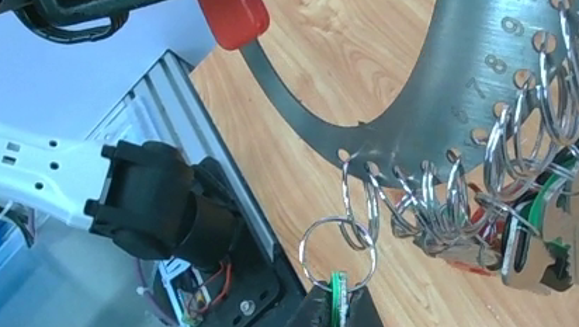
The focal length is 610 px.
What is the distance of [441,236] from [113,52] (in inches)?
28.53

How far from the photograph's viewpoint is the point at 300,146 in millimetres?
599

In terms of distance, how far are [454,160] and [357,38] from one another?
506 millimetres

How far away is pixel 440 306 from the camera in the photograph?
1.433 ft

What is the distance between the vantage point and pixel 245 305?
546 mm

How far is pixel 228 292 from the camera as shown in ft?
1.85

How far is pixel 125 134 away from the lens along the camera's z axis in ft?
2.63

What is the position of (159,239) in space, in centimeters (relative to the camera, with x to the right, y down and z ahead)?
(-10.1, 6.1, 49.5)

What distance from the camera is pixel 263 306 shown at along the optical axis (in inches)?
20.93

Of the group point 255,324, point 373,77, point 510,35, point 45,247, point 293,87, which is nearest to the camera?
point 510,35

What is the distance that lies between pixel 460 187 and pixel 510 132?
17 mm

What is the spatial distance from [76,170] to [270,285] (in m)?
0.18

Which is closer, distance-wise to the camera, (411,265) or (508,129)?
(508,129)

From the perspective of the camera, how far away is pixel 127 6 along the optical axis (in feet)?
0.45

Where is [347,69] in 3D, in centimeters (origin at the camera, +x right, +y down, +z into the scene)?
(5.9, -9.1, 60.0)

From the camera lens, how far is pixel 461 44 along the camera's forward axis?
108 mm

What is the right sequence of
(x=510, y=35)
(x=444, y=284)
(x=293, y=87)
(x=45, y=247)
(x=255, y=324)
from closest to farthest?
(x=510, y=35)
(x=444, y=284)
(x=255, y=324)
(x=293, y=87)
(x=45, y=247)

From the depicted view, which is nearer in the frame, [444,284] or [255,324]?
[444,284]

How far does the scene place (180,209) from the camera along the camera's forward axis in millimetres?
518

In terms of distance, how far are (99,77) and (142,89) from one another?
53 millimetres

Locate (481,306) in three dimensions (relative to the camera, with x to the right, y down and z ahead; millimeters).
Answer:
(139, 103, 417)

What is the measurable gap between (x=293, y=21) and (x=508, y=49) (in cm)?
59.6
